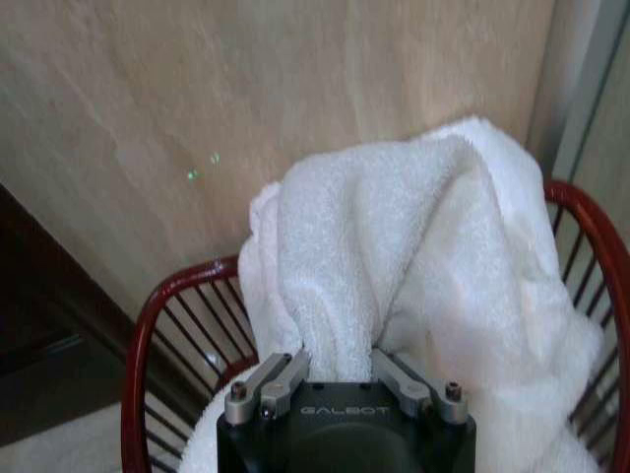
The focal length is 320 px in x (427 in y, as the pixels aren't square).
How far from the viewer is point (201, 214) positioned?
310mm

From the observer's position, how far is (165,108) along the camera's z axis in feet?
0.824

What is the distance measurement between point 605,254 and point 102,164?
429mm

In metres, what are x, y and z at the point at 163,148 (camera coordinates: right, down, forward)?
(-0.130, -0.058, 0.269)

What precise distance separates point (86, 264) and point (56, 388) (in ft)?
1.432

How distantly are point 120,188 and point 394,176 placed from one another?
23.9cm

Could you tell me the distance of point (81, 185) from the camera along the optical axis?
0.276 m

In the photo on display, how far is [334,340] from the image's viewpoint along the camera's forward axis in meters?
0.172

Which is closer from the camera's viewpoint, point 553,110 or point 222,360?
point 553,110

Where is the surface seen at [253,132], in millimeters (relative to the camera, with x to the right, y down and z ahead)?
(-56, -69, 273)

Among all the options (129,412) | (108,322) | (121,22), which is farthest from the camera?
(108,322)

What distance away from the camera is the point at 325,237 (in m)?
0.184

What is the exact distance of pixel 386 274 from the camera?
0.185m

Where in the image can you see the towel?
(413,286)

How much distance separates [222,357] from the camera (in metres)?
0.428

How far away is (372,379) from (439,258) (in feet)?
0.243

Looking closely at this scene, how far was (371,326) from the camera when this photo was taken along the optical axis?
0.172 m

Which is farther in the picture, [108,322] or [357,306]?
[108,322]
